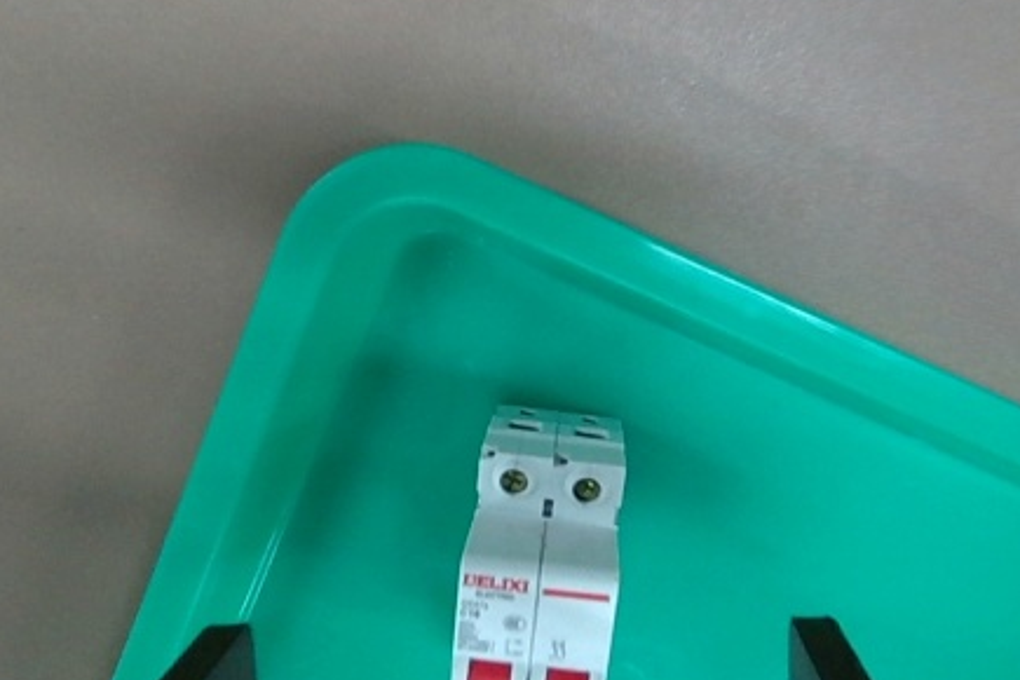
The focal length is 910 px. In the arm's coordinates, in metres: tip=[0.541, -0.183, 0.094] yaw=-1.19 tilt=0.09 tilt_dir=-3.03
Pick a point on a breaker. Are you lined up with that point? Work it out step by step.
Breaker: pixel (538, 585)
Where the gripper would land: (537, 529)
Gap right in the picture: about 0.001 m
Gap up in the picture: about -0.009 m
Picture right, in the arm's axes = (cos(yaw), sin(yaw)) = (cos(-1.19), sin(-1.19)) = (0.372, -0.928)
Picture up, in the arm's axes = (-sin(yaw), cos(yaw)) = (0.928, 0.372)
Move = gap right * picture right + gap up * picture up = 0.001 * (0.372, -0.928) + (-0.009) * (0.928, 0.372) = (-0.008, -0.004) m
Goal = tip + move = (0.541, -0.183) + (-0.008, -0.004) = (0.533, -0.187) m
Distance to move = sqrt((-0.008)^2 + (-0.004)^2) = 0.009 m
Lined up (within 0.02 m)? 0.009 < 0.02, so yes
